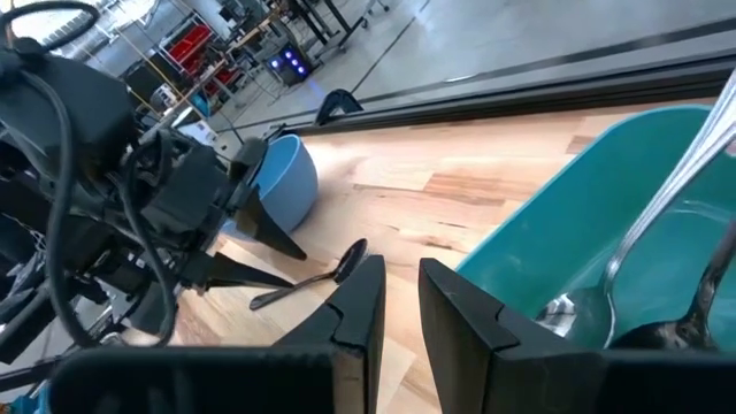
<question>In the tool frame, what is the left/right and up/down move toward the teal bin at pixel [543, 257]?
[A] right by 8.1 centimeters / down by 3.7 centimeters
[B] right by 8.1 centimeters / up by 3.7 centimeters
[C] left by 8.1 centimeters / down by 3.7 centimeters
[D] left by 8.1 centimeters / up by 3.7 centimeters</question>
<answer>A</answer>
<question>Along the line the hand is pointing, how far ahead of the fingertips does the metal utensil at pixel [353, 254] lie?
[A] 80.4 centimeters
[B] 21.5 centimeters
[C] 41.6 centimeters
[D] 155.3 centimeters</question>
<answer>B</answer>
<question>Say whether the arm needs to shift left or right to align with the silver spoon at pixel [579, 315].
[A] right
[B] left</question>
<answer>A</answer>
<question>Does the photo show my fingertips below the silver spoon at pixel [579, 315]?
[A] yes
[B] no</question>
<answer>B</answer>
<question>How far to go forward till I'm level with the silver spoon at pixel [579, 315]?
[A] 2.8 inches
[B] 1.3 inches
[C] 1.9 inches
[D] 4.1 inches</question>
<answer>C</answer>
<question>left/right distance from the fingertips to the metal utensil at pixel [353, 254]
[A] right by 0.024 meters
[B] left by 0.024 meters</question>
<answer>B</answer>
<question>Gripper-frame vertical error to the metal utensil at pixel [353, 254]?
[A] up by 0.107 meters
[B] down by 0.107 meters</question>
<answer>B</answer>
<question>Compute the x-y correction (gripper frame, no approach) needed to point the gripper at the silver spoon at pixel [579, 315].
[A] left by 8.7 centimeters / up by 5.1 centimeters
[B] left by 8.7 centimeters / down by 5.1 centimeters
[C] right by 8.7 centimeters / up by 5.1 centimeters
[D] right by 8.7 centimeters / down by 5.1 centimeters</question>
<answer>D</answer>
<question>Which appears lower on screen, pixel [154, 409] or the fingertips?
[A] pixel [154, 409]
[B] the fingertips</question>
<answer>A</answer>
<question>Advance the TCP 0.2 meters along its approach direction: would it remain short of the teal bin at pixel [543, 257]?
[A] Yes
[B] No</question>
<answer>B</answer>
